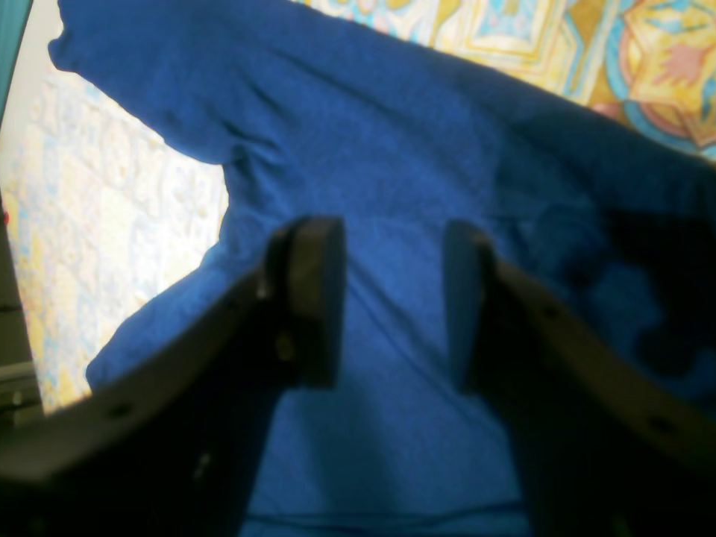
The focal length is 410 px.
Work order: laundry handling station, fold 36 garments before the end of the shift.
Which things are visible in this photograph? The photograph shows a blue piece of fabric, a patterned surface beneath it, and two dark, blurred gripper fingers.
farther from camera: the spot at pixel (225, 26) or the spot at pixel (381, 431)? spot at pixel (225, 26)
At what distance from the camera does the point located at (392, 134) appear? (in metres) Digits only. 0.229
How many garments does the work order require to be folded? The work order requires 36 garments to be folded.
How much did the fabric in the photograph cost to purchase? The price of the fabric cannot be determined from the photograph.
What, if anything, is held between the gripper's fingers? Nothing appears to be held between the gripper's fingers, which are apart.
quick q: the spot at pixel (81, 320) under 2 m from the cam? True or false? true
